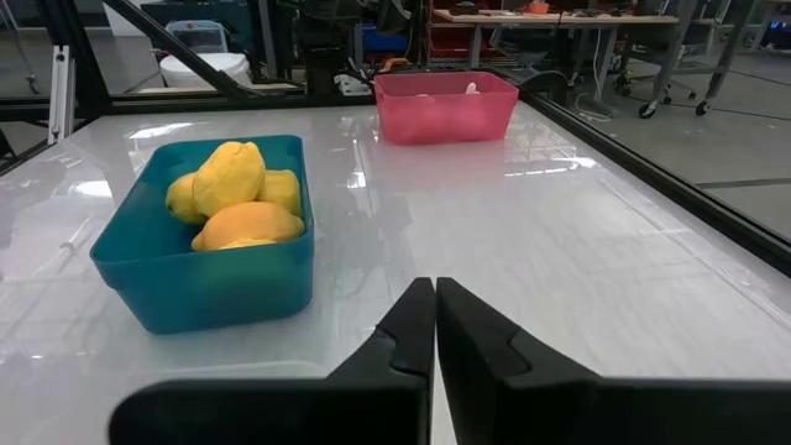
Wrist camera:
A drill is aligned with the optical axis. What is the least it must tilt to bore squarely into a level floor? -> 58°
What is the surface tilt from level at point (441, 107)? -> 88°
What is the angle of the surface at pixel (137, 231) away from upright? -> 2°
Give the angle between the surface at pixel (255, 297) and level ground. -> 83°
